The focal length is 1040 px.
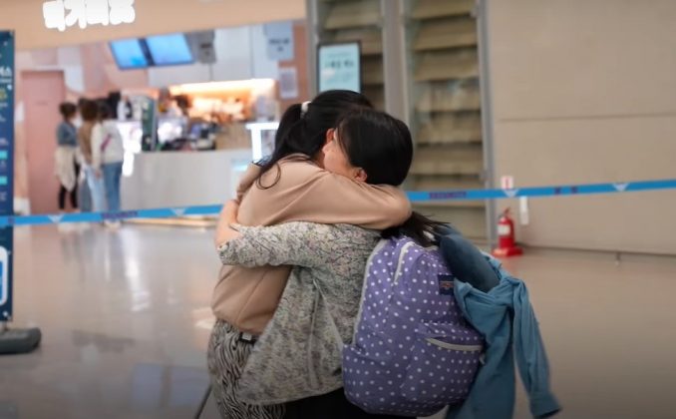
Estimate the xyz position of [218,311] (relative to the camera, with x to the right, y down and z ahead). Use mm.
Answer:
(-278, 238, 2434)

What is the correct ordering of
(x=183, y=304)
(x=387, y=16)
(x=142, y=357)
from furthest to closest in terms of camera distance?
(x=387, y=16) > (x=183, y=304) > (x=142, y=357)

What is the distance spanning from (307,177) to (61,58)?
15.1 m

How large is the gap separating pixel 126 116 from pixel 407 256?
41.2ft

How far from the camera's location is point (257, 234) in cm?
230

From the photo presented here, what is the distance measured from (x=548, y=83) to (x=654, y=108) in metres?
0.89

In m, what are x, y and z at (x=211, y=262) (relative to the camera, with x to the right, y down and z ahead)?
(-1.10, 0.47, 9.13)

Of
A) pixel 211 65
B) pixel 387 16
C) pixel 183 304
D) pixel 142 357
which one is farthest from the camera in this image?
pixel 211 65

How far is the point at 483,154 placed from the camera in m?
8.84

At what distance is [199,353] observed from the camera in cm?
563

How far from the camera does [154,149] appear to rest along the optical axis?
12.7 metres

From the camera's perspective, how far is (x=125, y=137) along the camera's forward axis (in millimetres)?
13438

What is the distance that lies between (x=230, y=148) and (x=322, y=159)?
30.1 feet

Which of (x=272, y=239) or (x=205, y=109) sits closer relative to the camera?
(x=272, y=239)

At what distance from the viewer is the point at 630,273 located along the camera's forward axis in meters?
7.21

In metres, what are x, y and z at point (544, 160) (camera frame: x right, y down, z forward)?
(1.63, -0.39, 8.24)

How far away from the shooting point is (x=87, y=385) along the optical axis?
504 centimetres

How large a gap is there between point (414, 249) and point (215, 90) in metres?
7.95

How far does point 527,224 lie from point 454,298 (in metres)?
6.28

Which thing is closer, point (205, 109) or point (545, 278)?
point (545, 278)

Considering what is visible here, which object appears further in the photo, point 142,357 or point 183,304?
point 183,304

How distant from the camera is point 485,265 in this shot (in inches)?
95.0

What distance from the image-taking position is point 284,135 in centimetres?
249
